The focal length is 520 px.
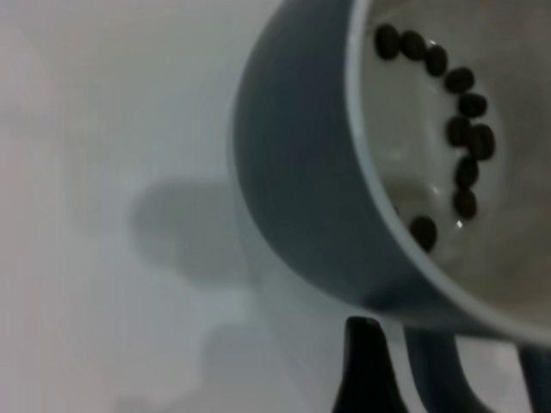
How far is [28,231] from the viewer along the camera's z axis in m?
0.16

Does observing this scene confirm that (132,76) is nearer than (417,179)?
Yes

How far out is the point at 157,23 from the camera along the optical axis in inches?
6.37

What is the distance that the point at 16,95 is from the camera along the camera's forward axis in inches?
6.04

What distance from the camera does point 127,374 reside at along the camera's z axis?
0.537 feet

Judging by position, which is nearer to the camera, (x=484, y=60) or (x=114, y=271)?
(x=114, y=271)

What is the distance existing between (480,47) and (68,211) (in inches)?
5.85

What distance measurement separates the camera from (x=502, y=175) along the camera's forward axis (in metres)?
0.19

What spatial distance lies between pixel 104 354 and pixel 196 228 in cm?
4.8

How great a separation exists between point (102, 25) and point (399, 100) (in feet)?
0.32

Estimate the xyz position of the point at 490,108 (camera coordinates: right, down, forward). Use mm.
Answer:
(79, -37, 190)

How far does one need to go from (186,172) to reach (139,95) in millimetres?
27

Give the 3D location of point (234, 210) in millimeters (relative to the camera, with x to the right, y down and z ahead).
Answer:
(-12, 0, 169)

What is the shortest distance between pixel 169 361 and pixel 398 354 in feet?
0.26

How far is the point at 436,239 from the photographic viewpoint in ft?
0.60

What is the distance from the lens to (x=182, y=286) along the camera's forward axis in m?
0.17

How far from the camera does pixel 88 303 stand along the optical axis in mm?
160

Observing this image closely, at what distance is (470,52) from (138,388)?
15.9 cm

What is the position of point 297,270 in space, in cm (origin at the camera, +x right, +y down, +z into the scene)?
(0.9, 2.0, 17.3)

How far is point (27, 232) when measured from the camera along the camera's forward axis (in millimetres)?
156
